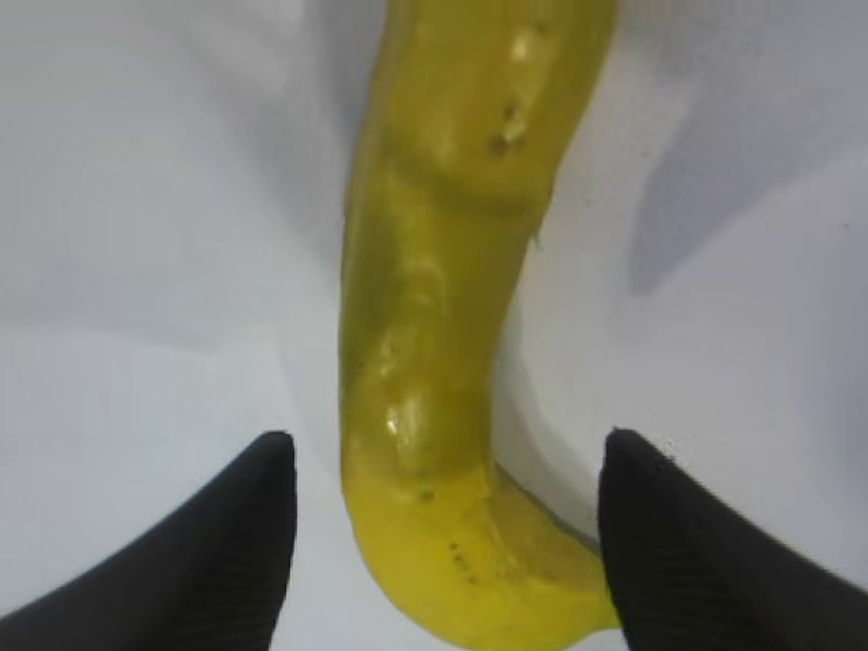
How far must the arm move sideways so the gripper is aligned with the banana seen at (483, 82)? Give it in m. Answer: right: 0.004 meters
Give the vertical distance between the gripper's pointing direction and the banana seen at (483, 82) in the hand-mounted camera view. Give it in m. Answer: up: 0.068 meters
